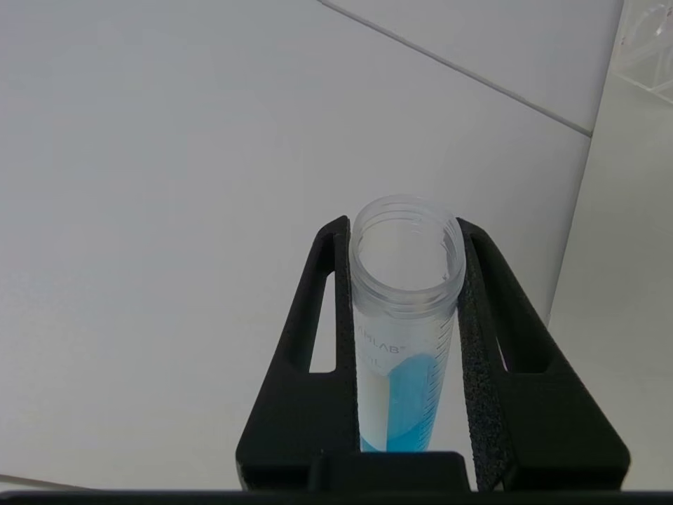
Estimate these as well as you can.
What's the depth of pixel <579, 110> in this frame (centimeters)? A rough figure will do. I'd estimate 43 centimeters.
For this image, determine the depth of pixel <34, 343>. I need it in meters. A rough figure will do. It's 0.31 meters away.
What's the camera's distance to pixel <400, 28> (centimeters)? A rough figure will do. Depth: 38 centimeters.
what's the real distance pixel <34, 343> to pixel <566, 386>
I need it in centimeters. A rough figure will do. Best guess: 33 centimeters.
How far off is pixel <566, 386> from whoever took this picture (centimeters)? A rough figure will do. I'd say 7 centimeters.
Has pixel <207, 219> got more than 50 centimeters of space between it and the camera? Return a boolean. False
